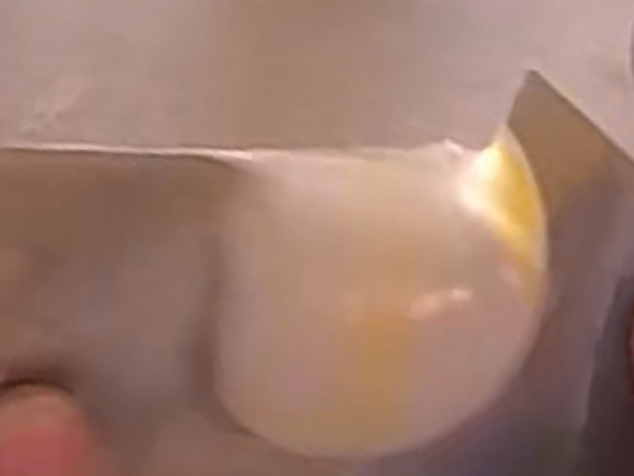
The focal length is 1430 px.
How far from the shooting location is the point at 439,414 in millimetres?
262

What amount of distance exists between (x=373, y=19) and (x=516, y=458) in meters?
1.599

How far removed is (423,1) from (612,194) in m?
1.588

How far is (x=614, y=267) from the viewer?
28.8cm

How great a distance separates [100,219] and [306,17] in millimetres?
1679

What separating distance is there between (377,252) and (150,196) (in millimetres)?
43

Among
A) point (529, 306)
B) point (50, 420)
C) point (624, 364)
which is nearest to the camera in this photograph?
point (50, 420)

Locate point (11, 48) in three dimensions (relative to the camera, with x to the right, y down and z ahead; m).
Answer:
(-0.380, -0.234, 1.784)

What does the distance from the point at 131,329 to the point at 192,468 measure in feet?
0.121

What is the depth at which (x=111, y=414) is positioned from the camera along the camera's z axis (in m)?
0.237

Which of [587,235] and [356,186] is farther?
[587,235]

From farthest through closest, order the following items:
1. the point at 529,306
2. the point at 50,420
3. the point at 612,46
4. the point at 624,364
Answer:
the point at 612,46
the point at 624,364
the point at 529,306
the point at 50,420

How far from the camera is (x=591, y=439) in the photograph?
29.9cm

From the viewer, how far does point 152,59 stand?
1.827m

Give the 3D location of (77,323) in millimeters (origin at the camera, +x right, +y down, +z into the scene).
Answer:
(-38, 14, 226)

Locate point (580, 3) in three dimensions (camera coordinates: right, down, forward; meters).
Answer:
(0.317, -0.281, 1.763)

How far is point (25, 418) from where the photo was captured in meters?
0.223

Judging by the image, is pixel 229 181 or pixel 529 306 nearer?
pixel 229 181

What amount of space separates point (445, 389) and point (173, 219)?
0.064 meters

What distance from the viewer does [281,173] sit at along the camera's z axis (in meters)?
0.232

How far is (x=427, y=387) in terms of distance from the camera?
0.257 meters

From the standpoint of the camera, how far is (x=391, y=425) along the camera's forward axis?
0.842ft

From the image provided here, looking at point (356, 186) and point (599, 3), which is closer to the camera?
point (356, 186)
